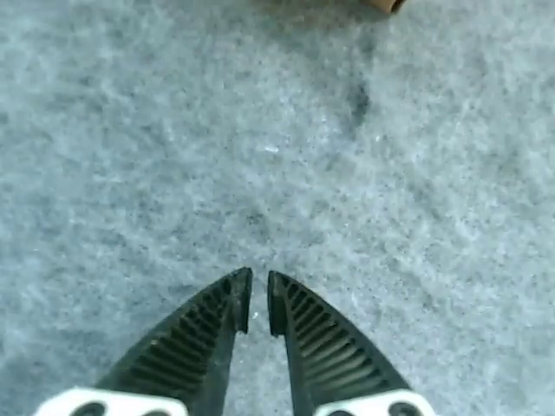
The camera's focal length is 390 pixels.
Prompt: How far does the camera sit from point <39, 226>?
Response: 12.3 cm.

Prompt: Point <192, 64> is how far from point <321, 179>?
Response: 6.0 cm.

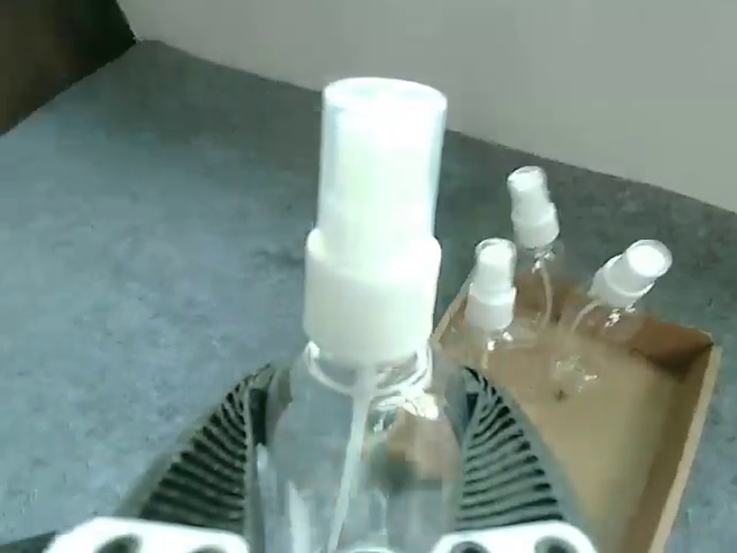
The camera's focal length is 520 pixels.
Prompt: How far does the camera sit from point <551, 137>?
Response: 44.8 cm.

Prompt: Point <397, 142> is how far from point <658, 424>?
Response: 31.3 cm.

